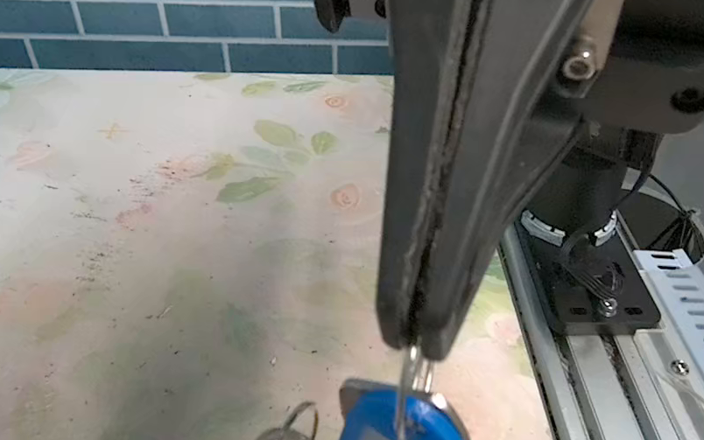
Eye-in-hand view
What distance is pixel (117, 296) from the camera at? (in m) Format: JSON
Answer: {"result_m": 0.385}
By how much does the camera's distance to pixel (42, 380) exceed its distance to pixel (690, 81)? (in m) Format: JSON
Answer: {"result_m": 0.212}
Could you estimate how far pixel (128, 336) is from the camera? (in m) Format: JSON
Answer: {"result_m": 0.360}
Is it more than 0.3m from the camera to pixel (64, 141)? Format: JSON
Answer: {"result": true}
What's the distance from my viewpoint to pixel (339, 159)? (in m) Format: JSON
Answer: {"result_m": 0.504}
